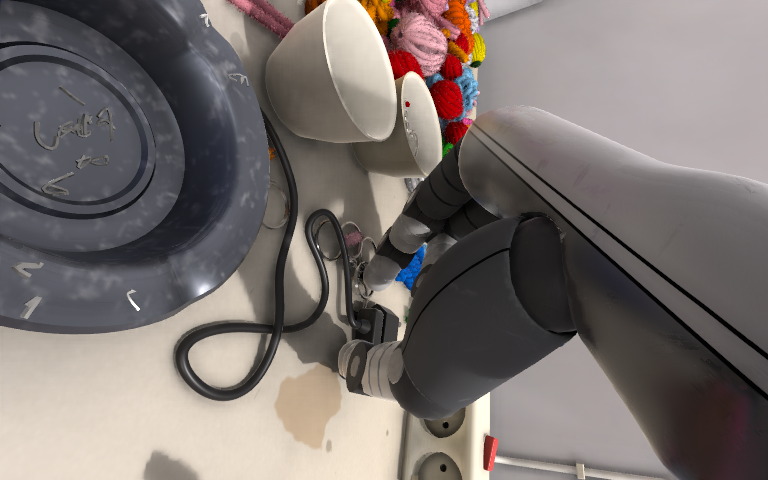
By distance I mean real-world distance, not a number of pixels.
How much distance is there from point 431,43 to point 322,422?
0.882 feet

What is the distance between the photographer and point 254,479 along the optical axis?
0.543 feet

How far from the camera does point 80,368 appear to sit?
4.51 inches

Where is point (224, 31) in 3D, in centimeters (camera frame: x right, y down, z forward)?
(-7.2, -9.4, 17.8)

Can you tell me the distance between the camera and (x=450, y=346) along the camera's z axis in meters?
0.114

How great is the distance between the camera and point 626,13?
0.686 metres

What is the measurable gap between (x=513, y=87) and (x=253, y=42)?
2.090 ft

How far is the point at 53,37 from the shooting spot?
0.382 ft

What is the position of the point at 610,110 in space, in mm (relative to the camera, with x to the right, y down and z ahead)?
(350, -200, 607)

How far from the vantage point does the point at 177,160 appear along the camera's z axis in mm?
148

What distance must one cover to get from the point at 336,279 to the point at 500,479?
35.8 centimetres

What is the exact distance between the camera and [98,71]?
0.410 ft

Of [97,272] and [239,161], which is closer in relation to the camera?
[97,272]

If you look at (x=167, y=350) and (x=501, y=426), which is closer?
(x=167, y=350)

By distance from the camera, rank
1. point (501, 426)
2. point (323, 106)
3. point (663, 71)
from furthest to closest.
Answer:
point (663, 71) → point (501, 426) → point (323, 106)

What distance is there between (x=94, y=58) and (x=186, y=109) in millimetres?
29

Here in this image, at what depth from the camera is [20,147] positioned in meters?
0.106

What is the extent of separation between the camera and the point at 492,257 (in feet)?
0.340

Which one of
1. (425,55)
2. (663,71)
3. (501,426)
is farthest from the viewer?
(663,71)

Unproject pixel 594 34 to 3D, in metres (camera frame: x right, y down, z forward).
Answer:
(0.373, -0.364, 0.696)

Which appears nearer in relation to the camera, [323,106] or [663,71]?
[323,106]

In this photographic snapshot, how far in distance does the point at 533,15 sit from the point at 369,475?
872mm

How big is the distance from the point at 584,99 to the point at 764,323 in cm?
68.2
